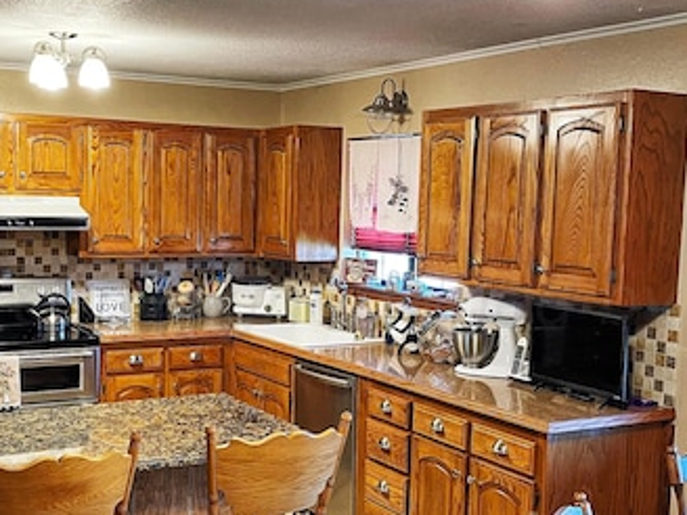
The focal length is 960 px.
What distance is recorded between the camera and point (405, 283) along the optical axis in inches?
212

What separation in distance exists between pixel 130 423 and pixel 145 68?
302 centimetres

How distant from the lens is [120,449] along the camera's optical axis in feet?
9.53

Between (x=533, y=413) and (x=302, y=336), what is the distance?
230 cm

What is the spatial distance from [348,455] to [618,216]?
1781mm

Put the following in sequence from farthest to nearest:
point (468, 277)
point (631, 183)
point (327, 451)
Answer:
point (468, 277), point (631, 183), point (327, 451)

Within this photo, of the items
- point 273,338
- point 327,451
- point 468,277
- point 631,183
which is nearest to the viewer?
point 327,451

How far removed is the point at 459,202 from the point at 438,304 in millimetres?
777

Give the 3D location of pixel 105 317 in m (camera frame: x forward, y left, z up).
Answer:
(6.02, 1.51, -0.38)

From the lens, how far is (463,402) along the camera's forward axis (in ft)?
12.7

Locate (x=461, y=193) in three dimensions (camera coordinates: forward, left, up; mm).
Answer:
(4450, -538, 289)

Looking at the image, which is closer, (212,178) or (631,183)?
(631,183)

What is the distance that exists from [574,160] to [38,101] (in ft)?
10.9

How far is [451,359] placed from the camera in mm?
4668

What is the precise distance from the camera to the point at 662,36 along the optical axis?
154 inches

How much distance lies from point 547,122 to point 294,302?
268 centimetres

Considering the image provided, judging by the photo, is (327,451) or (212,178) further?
(212,178)

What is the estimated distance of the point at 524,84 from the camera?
4576 millimetres

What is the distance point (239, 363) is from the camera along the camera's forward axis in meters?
5.66

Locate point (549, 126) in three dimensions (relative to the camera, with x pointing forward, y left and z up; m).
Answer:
(3.96, -0.83, 0.53)

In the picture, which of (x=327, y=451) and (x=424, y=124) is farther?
(x=424, y=124)

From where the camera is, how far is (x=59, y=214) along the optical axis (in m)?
5.47

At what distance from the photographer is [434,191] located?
15.2 feet
